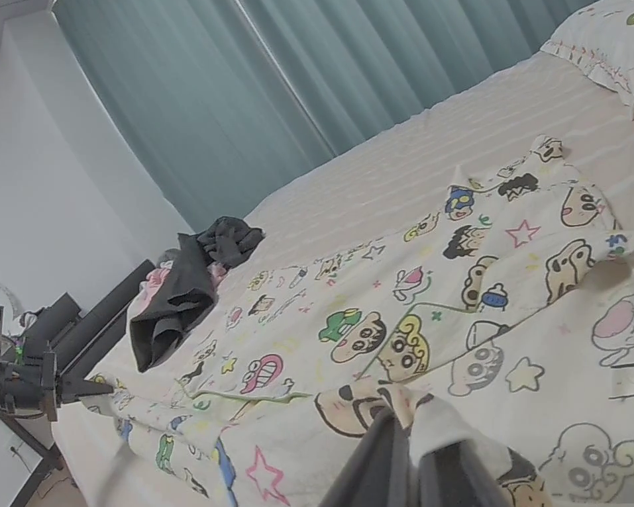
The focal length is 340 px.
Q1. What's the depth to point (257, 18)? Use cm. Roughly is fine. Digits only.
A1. 163

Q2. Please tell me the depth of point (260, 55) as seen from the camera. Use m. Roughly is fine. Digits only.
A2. 1.74

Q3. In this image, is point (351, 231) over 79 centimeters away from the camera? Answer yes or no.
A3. No

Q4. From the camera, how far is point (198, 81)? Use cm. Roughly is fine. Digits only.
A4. 203

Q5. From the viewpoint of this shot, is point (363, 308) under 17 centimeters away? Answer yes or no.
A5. No

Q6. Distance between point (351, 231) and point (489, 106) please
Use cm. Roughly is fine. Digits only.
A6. 47

